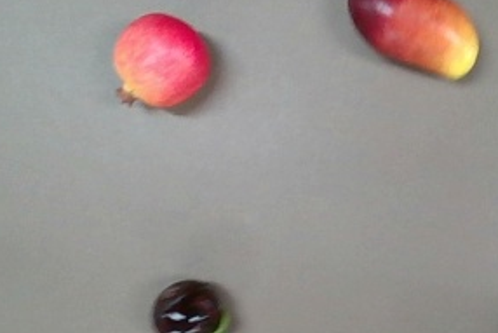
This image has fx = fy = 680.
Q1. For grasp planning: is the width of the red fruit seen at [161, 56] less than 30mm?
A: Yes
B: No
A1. B

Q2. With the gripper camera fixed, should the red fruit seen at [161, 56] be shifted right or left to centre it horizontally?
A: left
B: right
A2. B

